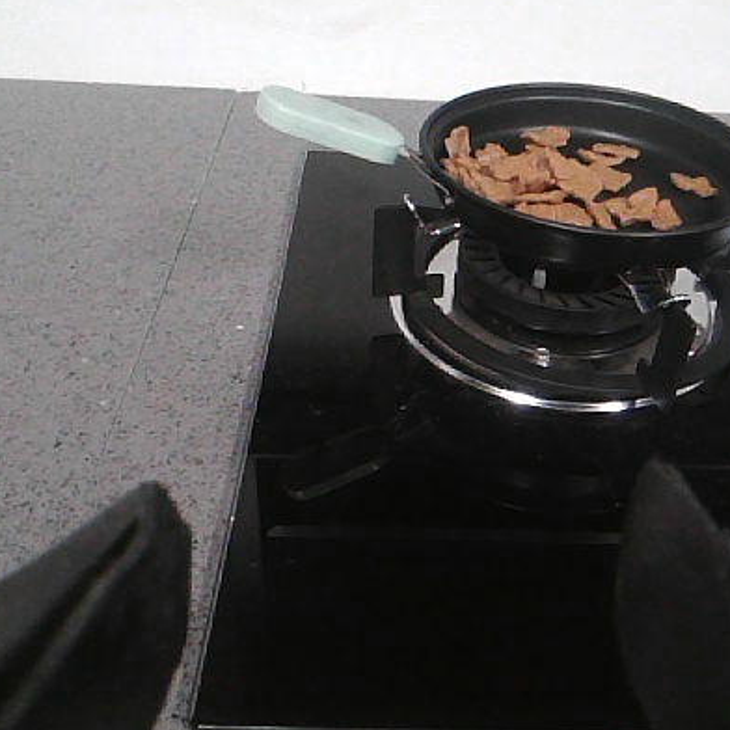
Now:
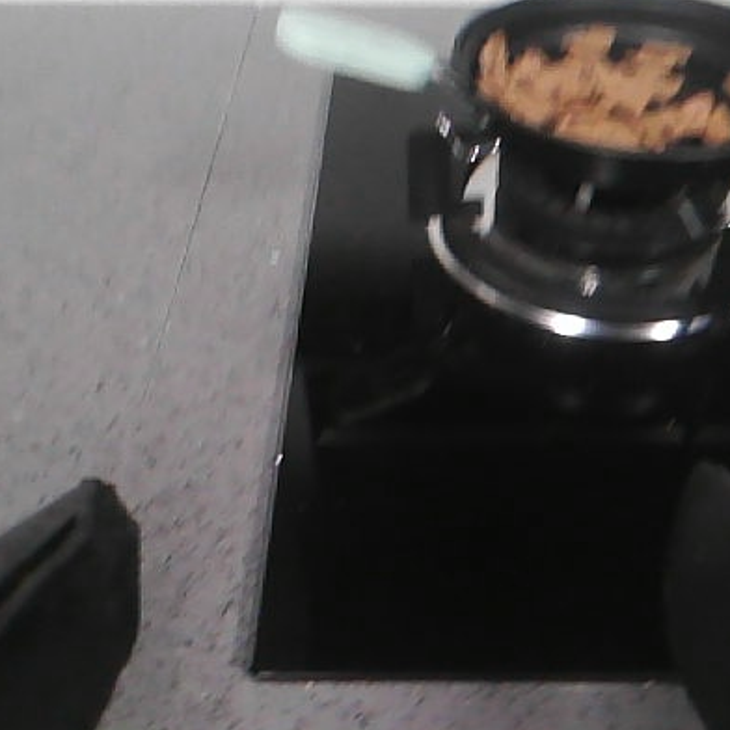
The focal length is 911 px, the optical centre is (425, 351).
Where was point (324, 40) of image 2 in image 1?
[297, 119]
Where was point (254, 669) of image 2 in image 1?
[193, 724]
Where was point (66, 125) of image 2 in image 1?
[42, 196]
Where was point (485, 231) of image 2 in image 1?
[445, 308]
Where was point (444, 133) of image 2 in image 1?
[410, 207]
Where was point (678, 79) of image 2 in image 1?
[627, 175]
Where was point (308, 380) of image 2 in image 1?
[265, 442]
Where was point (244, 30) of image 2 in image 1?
[223, 115]
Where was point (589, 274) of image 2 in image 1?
[542, 351]
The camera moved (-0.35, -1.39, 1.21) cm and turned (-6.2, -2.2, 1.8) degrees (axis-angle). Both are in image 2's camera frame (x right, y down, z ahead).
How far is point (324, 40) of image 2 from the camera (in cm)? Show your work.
In image 1: (297, 119)
Lens distortion: small
With the camera's turn undone = (297, 119) rotated by (6.2, 2.2, -1.8) degrees = (320, 16)
Parallax in y = 16 − 40 = -24 px
Pixels from centre = 16 − 351 = -335 px
Depth = (focal length × move down − pixels from centre × move ahead) ÷ parallax = (911 × (-1.39) − (-335) × 1.21) ÷ (-24) = (-1266.29 − (-405.35)) ÷ (-24) = -860.94 ÷ (-24) = 35.9 cm
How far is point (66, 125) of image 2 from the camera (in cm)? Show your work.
In image 1: (42, 196)
Lens distortion: small
With the camera's turn undone = (42, 196) rotated by (6.2, 2.2, -1.8) degrees = (68, 107)
Parallax in y = 107 − 125 = -18 px
Pixels from centre = 107 − 351 = -244 px
Depth = (focal length × move down − pixels from centre × move ahead) ÷ parallax = (911 × (-1.39) − (-244) × 1.21) ÷ (-18) = (-1266.29 − (-295.24)) ÷ (-18) = -971.05 ÷ (-18) = 53.9 cm
